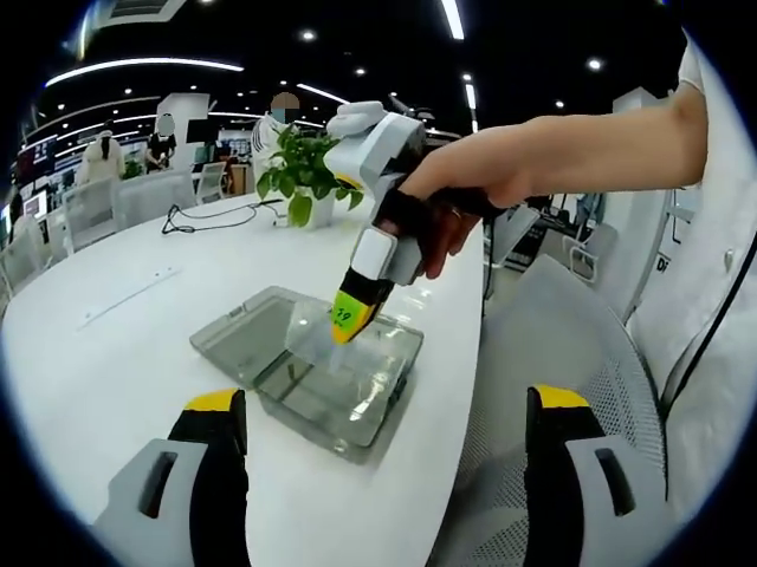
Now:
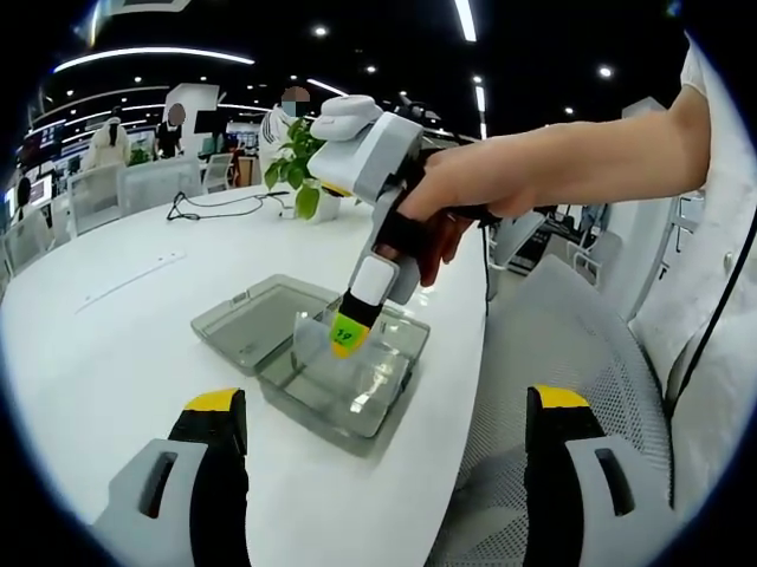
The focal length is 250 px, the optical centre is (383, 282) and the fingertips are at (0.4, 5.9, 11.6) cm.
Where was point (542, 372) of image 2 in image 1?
[538, 374]
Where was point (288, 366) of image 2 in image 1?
[285, 378]
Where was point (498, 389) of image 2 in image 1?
[494, 393]
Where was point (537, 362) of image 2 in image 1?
[533, 363]
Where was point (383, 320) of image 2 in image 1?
[378, 328]
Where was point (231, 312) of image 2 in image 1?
[228, 326]
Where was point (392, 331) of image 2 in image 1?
[387, 338]
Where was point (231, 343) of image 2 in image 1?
[229, 357]
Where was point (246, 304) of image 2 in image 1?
[243, 317]
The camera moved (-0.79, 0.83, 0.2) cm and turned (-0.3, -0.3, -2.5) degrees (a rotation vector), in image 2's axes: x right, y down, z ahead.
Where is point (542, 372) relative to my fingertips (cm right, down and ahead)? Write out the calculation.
In image 1: (538, 374)
Lens distortion: too large to triangulate
Depth by eye ≈ 22.0 cm
Right of the camera ≈ 17.4 cm
Down from the camera ≈ 10.0 cm
From the fingertips = (right, down, depth) − fingertips = (17.4, 10.0, 22.0) − (0.4, 5.9, 11.6) = (17.0, 4.1, 10.4) cm
Is that point where the fingertips would close? no
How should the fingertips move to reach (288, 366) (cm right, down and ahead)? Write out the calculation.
In image 1: (285, 378)
Lens distortion: too large to triangulate
Depth by eye ≈ 22.8 cm
Right of the camera ≈ -9.6 cm
Down from the camera ≈ 8.6 cm
From the fingertips = (right, down, depth) − fingertips = (-9.6, 8.6, 22.8) − (0.4, 5.9, 11.6) = (-10.0, 2.7, 11.2) cm
Is that point where the fingertips would close? no
